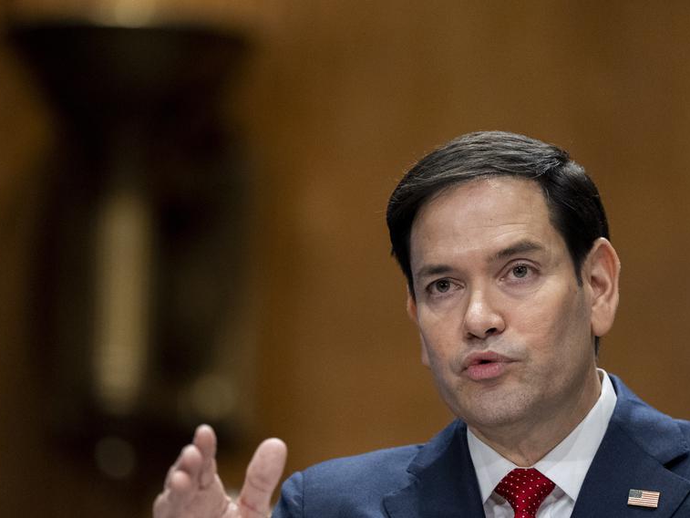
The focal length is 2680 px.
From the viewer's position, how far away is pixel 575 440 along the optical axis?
16.9 feet

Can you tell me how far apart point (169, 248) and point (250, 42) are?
0.78m

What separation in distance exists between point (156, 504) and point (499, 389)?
2.47 ft

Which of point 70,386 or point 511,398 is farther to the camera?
point 70,386

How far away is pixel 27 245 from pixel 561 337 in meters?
4.26

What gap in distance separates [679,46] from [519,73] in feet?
1.80

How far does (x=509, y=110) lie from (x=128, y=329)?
147 centimetres

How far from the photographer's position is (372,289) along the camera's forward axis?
29.6ft

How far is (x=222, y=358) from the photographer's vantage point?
903 centimetres

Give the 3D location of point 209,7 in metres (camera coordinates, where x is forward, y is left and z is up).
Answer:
(8.50, 0.43, 0.80)

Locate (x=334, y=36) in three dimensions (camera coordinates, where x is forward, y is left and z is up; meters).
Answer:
(9.12, 0.04, 0.76)

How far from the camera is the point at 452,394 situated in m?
5.06

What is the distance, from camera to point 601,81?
8.99 m

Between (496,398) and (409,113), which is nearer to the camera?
(496,398)

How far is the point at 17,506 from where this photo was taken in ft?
29.5

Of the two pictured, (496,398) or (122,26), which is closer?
(496,398)

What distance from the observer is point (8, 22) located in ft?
28.8

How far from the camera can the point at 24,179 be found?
911cm

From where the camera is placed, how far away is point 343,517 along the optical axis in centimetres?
529

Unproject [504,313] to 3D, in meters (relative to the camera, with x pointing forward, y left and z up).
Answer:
(4.97, -0.30, -0.10)

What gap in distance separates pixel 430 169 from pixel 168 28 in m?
3.16
